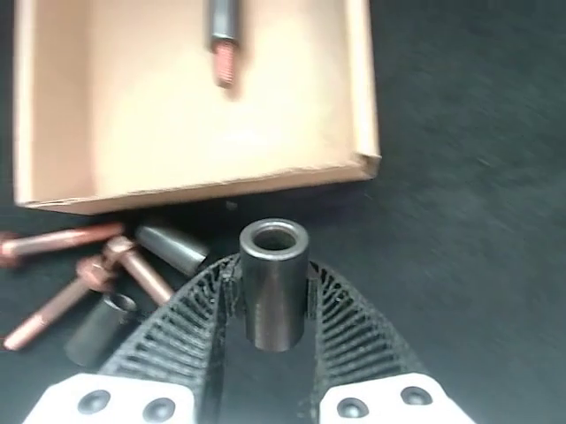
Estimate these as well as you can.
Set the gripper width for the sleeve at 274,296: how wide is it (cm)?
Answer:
1.9
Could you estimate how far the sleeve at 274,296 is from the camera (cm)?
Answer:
11.2
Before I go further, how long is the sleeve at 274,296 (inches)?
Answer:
1.7
